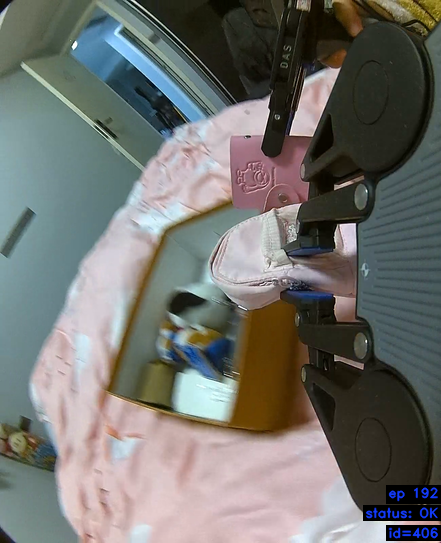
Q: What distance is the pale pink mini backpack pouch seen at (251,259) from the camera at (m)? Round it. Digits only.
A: 0.15
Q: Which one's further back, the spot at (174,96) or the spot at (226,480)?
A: spot at (174,96)
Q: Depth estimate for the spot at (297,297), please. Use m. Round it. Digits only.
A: 0.11
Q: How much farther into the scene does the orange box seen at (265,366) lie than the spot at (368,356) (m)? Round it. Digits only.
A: 0.16
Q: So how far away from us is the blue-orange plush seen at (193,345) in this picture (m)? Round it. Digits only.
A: 0.30
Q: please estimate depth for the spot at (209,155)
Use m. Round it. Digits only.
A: 0.81
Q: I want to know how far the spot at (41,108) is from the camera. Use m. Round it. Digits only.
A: 1.35
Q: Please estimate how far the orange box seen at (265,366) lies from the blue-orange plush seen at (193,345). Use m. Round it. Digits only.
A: 0.11
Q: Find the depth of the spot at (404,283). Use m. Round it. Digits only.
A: 0.05
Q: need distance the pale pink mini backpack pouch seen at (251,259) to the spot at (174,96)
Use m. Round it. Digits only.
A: 3.75
